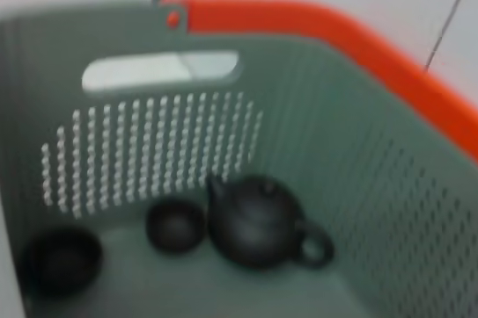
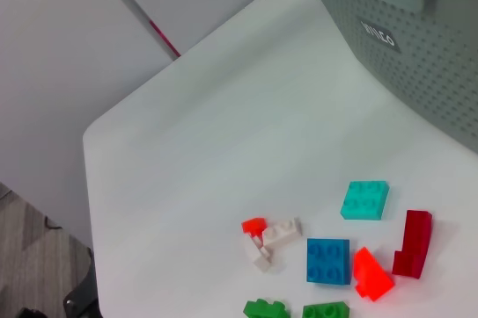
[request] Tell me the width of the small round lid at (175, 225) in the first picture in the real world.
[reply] 46 millimeters.
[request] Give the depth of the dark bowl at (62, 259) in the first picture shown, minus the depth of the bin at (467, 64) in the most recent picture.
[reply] 88 millimeters.
